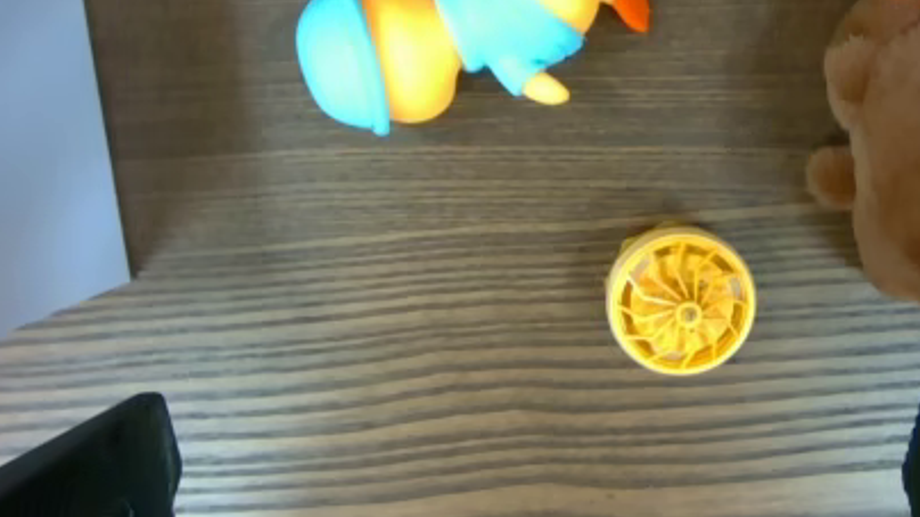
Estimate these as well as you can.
Operator: To stack the blue-and-orange duck toy on top of the yellow disc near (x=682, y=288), which way across the picture must the blue-and-orange duck toy be moved, right or left?
Robot: Right.
Operator: Dragging the yellow disc to the right in the image: away from the centre or toward the centre?
Robot: Away from the centre.
